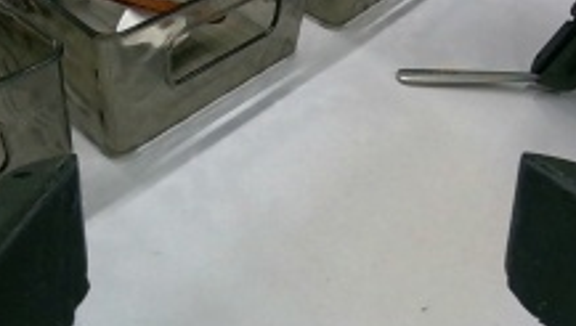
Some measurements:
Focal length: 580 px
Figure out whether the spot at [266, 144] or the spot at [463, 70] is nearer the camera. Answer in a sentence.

Of the spot at [463, 70] and the spot at [266, 144], the shallower in depth is the spot at [266, 144].

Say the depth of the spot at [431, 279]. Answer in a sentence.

The photo places the spot at [431, 279] at a depth of 27.0 cm.

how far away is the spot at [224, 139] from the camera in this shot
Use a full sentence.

The distance from the camera to the spot at [224, 139] comes out to 31.2 cm.

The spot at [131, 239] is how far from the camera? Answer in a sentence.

The spot at [131, 239] appears at a camera distance of 25.9 cm.

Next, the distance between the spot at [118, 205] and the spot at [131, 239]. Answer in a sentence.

The spot at [131, 239] lies at a distance from the spot at [118, 205] of about 2.1 cm.

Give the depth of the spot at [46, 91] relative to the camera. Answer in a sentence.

The distance from the camera to the spot at [46, 91] is 22.6 cm.

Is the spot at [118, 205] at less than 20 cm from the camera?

no

